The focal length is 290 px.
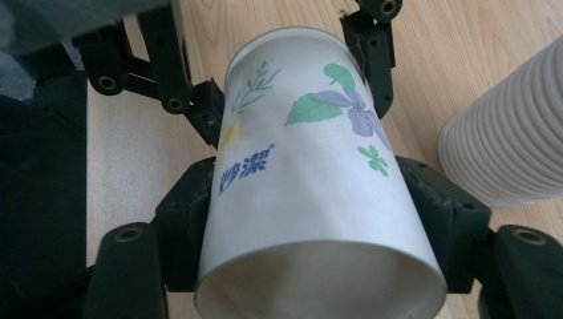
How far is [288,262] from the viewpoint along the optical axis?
0.06 m

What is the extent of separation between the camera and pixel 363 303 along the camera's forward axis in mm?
67

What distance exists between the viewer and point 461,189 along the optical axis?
0.234 feet

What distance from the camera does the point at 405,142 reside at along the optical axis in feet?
0.68

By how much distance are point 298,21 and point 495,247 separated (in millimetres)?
227

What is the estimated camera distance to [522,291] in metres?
0.05

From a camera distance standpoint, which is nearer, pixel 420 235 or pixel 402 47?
pixel 420 235

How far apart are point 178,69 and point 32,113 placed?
286 millimetres

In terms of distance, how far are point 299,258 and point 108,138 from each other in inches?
7.56

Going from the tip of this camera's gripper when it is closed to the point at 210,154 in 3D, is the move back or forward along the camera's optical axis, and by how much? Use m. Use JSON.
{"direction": "forward", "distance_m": 0.087}

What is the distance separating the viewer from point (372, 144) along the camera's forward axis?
6.9cm

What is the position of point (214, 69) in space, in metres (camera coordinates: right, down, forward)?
(-0.051, -0.069, 0.223)

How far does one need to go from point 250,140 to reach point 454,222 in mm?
51

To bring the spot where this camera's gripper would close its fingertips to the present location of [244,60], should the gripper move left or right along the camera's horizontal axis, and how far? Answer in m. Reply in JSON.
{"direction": "left", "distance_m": 0.020}

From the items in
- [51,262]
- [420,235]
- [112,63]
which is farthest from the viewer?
[51,262]

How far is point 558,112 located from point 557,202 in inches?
4.61

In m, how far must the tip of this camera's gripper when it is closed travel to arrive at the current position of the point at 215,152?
0.10

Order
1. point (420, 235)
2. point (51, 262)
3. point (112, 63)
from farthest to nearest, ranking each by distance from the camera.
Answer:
point (51, 262)
point (112, 63)
point (420, 235)

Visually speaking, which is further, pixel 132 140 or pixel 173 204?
pixel 132 140

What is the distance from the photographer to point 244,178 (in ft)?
0.21

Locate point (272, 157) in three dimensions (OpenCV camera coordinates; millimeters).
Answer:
(-2, 0, 64)

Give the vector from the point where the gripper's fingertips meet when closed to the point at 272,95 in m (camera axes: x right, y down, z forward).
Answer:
(-0.011, -0.023, -0.036)

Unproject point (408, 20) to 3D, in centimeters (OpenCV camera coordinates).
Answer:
(10.9, -11.9, 24.6)

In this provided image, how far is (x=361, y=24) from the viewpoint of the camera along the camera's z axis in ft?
0.35

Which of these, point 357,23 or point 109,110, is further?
point 109,110

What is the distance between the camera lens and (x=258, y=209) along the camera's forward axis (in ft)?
0.19

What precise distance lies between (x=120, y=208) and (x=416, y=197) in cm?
17.9
